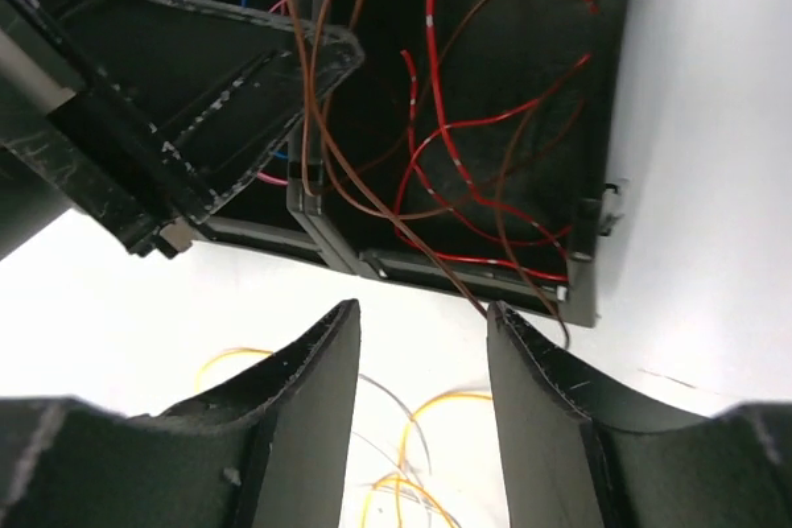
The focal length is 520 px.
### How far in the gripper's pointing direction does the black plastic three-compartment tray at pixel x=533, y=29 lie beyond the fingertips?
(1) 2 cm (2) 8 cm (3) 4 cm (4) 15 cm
4

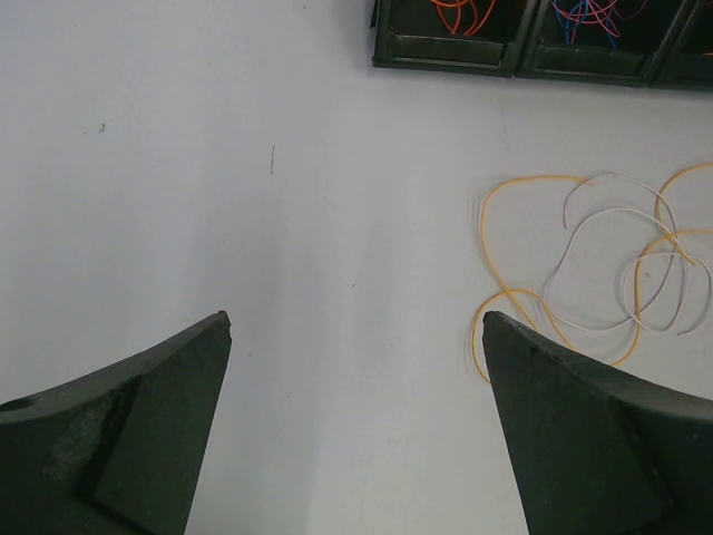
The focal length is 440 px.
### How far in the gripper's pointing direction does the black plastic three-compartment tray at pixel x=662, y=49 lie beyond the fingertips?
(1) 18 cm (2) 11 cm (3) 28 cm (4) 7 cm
3

